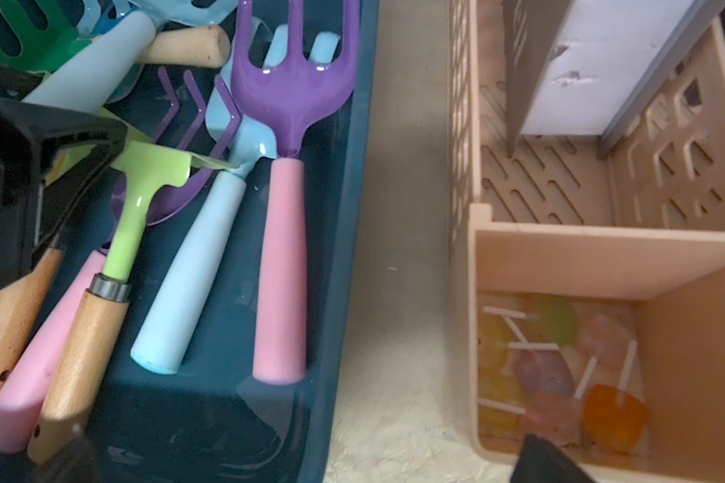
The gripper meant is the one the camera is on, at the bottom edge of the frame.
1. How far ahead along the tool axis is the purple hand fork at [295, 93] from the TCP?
19.1 centimetres
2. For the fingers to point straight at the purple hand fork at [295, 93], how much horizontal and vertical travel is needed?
left by 0.9 centimetres / up by 3.5 centimetres
